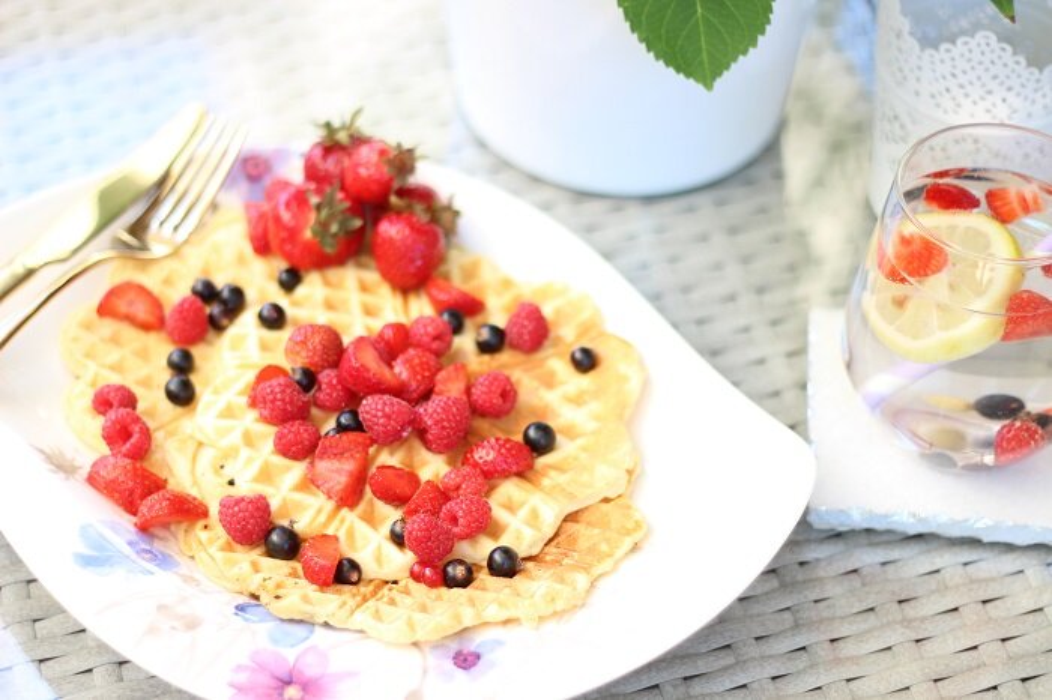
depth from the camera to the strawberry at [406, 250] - 0.706 m
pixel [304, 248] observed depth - 0.711 m
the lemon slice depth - 0.633 m
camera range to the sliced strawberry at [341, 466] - 0.646 m
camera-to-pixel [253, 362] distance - 0.684 m
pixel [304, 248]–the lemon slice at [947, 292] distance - 0.238 m
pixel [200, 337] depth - 0.700 m
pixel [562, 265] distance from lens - 0.721 m
